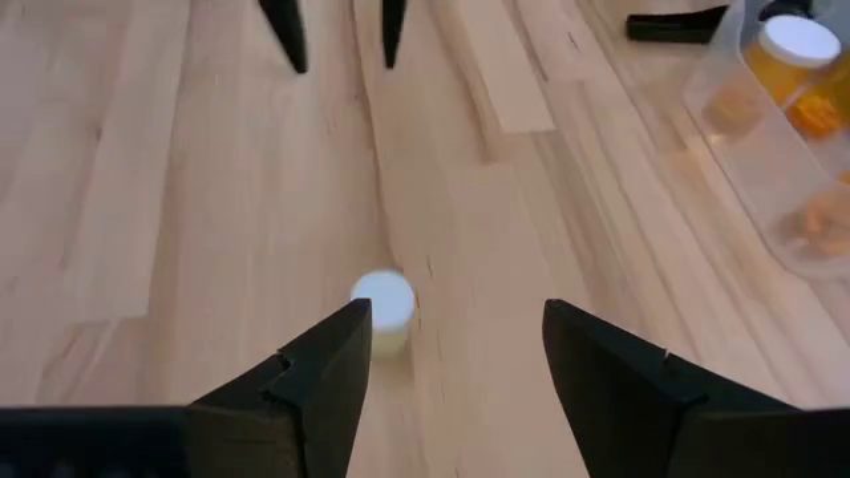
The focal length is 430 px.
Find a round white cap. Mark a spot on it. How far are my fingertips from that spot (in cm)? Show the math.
Where the fingertips would meet: at (466, 315), depth ≈ 10.9 cm
Round white cap: at (381, 286), depth ≈ 18.9 cm
Ahead = object depth − fingertip depth = 18.9 − 10.9 = 8.0 cm
Right of the fingertips ≈ -2.9 cm
Down from the fingertips ≈ 0.1 cm
Straight-line distance = √(ahead² + right² + down²) = √(8.0² + (-2.9)² + 0.1²) = 8.5 cm
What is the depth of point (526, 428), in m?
0.218
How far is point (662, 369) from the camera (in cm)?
6.8
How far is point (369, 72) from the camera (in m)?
0.338
